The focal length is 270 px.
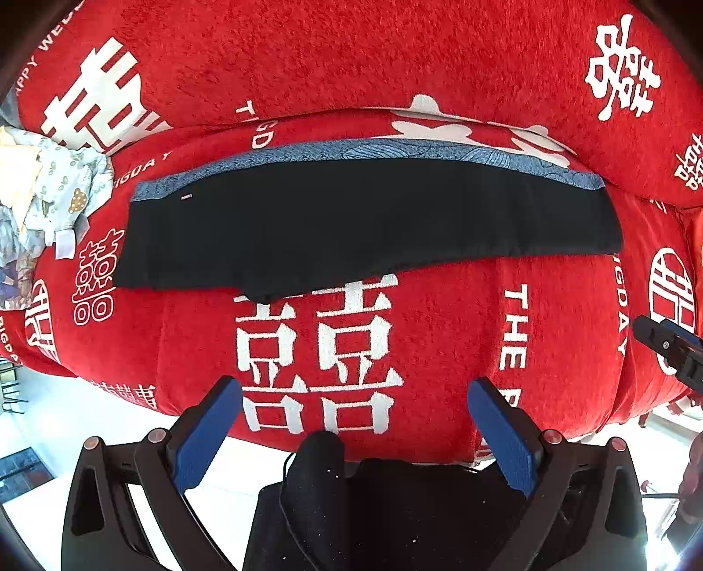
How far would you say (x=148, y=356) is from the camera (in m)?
0.33

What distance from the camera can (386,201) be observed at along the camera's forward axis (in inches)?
11.77

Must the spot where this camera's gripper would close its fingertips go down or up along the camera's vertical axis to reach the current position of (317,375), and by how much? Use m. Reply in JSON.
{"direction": "down", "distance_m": 0.053}

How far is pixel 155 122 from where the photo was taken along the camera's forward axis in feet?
1.01

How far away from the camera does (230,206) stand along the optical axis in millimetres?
310

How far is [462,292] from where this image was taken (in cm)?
29.1

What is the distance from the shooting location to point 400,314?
0.963 ft

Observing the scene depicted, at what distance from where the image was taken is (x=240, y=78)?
0.815ft

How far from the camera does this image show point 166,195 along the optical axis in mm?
329

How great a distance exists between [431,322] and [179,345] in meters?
0.33

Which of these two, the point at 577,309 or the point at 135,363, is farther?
the point at 135,363

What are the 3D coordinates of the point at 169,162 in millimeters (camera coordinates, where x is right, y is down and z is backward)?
(-320, -237, -350)

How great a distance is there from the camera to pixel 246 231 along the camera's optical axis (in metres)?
0.30

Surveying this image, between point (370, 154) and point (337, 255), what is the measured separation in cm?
14.2

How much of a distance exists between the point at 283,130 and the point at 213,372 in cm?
35.8

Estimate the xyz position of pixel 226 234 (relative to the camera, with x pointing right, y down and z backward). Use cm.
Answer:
(-15.8, -7.9, -30.5)

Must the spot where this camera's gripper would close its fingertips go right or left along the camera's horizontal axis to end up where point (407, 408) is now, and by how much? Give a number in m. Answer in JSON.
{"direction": "right", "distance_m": 0.063}

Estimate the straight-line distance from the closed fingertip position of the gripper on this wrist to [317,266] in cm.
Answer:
17.7

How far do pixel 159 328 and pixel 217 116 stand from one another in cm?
34.4

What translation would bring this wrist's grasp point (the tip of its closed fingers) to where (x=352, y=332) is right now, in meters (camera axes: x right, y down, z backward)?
(-0.001, 0.003, -0.165)

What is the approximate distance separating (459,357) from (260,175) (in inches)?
12.97

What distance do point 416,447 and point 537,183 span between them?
1.298 feet

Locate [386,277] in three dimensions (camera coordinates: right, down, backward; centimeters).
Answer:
(3.7, -2.3, -29.8)
